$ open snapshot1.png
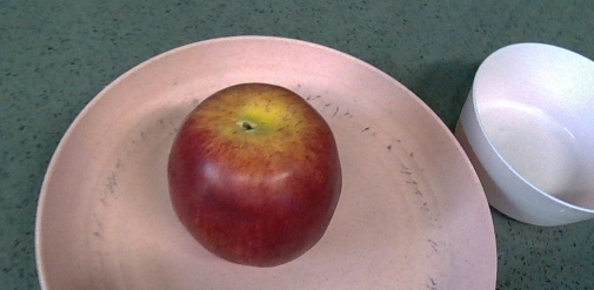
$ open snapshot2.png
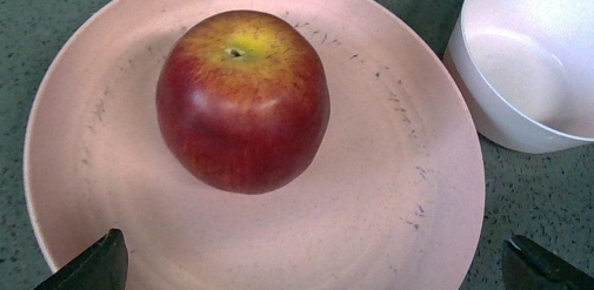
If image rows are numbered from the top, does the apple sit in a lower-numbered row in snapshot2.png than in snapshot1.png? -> Yes
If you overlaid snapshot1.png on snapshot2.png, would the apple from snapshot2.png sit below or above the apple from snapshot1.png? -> Above
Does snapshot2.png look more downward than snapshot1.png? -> Yes
